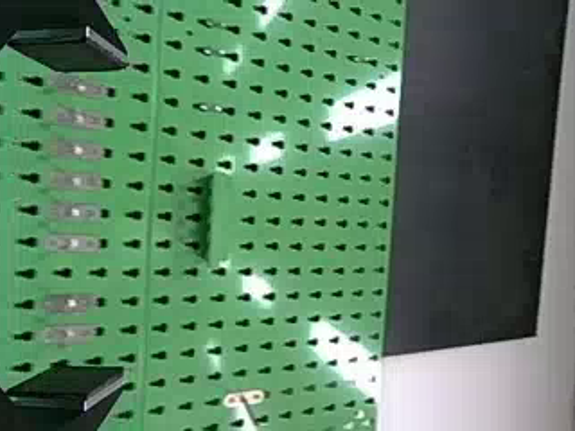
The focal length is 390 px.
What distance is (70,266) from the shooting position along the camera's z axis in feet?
2.13

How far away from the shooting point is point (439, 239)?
38.68 inches

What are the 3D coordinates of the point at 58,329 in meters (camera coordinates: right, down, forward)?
(-0.366, 0.183, 0.646)

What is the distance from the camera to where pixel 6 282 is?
624 millimetres

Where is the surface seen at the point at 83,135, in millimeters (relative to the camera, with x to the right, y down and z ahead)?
(-326, -129, 649)

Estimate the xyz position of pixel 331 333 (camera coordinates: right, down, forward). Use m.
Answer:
(0.094, 0.248, 0.811)

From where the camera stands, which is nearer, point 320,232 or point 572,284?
point 320,232

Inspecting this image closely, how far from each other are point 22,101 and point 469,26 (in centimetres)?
99.6

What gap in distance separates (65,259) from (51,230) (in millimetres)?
50

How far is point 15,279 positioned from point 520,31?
4.247ft

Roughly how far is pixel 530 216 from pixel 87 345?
115.0 centimetres

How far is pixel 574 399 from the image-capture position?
1225 mm

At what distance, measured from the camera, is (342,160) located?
31.58 inches

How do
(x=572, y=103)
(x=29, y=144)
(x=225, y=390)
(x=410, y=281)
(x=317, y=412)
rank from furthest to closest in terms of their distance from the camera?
1. (x=572, y=103)
2. (x=410, y=281)
3. (x=317, y=412)
4. (x=225, y=390)
5. (x=29, y=144)

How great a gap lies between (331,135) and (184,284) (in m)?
0.41

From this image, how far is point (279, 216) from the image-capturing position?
76.3 cm

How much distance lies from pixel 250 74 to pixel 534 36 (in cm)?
86.6

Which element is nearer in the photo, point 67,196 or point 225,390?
point 67,196

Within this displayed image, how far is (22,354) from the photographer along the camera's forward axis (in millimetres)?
634

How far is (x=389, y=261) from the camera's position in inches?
36.84

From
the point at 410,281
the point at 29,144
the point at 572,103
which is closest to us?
the point at 29,144

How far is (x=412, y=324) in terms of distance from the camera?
3.181 ft

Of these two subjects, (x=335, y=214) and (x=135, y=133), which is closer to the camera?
(x=135, y=133)
